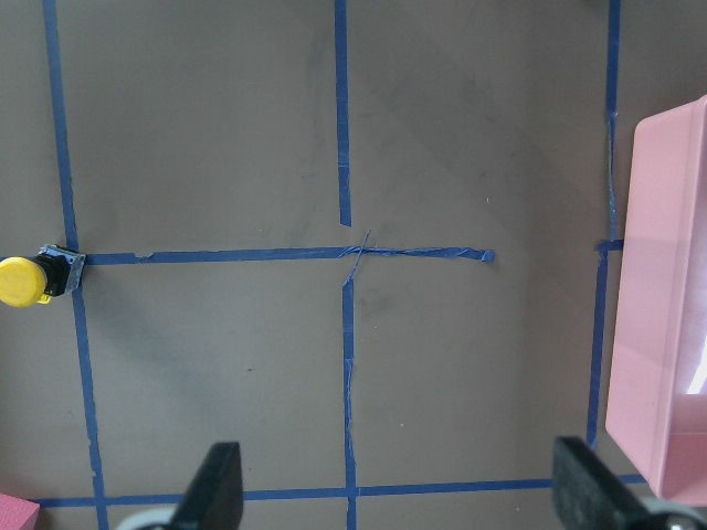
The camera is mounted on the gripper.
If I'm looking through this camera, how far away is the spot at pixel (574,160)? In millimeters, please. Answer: 456 mm
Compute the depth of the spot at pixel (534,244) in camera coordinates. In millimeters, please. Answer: 468 mm
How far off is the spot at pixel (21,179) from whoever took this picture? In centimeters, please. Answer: 44.4 cm
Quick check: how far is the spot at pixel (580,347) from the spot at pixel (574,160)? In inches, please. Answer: 6.9 in
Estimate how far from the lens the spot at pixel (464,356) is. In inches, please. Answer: 19.0 in
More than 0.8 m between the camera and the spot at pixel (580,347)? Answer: no
